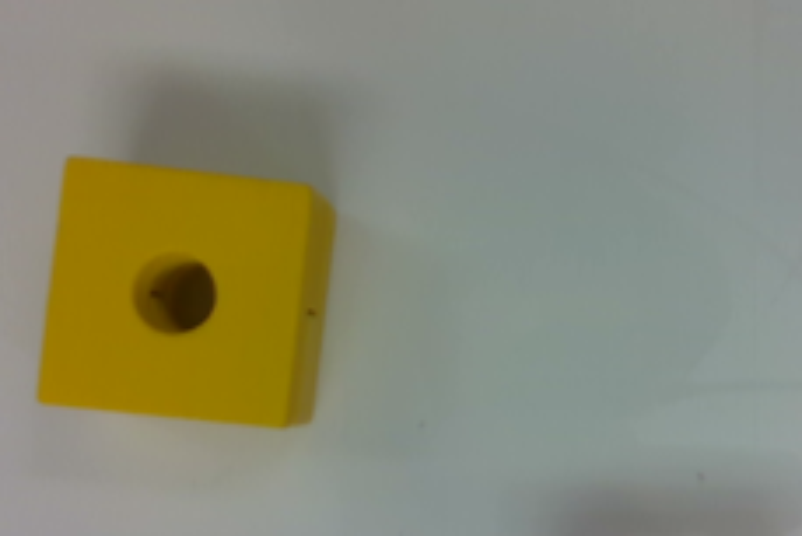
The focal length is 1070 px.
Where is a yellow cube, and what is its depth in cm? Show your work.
Location: (190, 275)
Endpoints: (174, 414), (202, 174)
Span in pixels = √((202 - 174)² + (414 - 174)²) = 242 px
Real span ≈ 4.7 cm
Distance from the camera = focal length × real span / span in pixels = 1070 × 4.7 / 242 = 20.8 cm
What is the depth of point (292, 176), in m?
0.24
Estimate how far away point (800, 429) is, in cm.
24.1
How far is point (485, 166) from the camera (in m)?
0.24
